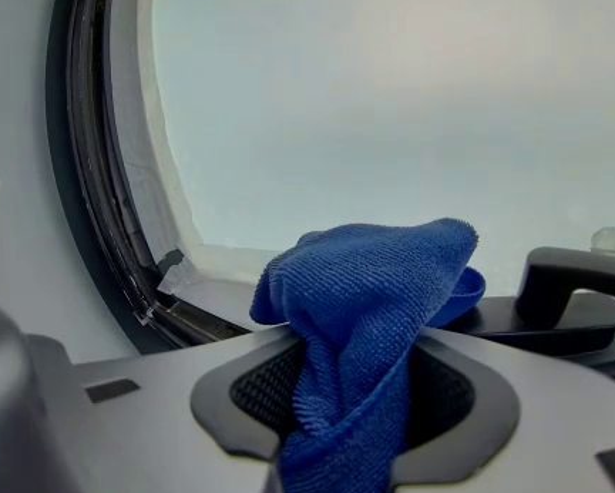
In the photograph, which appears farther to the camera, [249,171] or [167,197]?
[167,197]

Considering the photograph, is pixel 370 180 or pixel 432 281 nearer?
pixel 432 281

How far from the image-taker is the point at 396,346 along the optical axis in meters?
0.08

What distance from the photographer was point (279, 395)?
85 mm

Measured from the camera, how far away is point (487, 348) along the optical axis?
0.06 m

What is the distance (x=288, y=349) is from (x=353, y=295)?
3.5 cm

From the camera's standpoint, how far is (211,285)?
27.8cm

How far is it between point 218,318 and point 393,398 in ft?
0.64

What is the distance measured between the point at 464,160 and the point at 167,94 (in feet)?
0.98

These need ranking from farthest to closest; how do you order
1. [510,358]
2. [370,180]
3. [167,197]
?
[167,197]
[370,180]
[510,358]

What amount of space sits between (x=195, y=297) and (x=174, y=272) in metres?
0.06

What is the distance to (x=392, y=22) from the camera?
0.07 metres

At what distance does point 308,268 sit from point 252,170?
12.6cm

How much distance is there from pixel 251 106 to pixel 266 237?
116 mm

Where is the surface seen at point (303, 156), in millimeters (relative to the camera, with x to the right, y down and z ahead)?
(-4, -64, 147)

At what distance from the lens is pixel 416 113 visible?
9.5cm

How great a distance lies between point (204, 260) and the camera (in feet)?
0.99

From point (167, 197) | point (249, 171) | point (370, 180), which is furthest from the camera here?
point (167, 197)

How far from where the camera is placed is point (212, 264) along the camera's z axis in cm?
29.3

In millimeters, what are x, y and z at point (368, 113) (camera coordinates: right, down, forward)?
(34, -79, 109)

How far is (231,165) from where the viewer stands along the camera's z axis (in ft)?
0.62

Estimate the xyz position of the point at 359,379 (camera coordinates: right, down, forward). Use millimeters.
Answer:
(19, 54, 80)
